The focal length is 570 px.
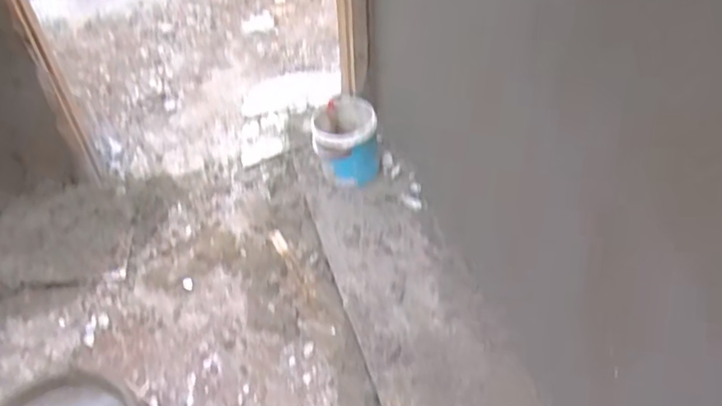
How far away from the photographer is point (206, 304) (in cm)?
142.9

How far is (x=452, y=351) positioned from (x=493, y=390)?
11.9 cm

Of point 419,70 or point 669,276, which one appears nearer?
point 669,276

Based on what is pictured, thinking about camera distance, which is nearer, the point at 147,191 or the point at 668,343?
the point at 668,343

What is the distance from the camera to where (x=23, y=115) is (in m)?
1.514

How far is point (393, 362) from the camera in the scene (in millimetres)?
1229

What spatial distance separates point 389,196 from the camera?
1.591 meters

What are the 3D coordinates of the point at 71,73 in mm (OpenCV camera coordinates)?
(-1119, -501, 2201)

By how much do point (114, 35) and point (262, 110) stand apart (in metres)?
0.920

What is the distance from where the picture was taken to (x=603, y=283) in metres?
0.885

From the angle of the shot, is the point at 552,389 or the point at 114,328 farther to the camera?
the point at 114,328

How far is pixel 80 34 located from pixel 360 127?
1.523m

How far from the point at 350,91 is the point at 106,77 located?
40.20 inches

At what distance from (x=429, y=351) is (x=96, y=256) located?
3.049 ft

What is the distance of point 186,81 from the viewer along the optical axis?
2127mm

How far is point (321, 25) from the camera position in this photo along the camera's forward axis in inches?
94.27

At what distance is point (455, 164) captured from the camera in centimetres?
152.5

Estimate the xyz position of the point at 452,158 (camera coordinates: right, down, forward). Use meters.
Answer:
(0.246, -0.118, 1.528)

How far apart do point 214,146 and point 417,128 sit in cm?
68.0

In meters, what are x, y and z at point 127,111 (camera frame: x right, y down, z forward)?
(-0.815, -0.318, 1.987)

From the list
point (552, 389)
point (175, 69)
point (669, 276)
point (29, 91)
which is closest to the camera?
point (669, 276)

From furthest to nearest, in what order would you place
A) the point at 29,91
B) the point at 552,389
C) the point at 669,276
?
the point at 29,91, the point at 552,389, the point at 669,276

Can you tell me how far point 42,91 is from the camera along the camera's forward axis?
149.6 centimetres
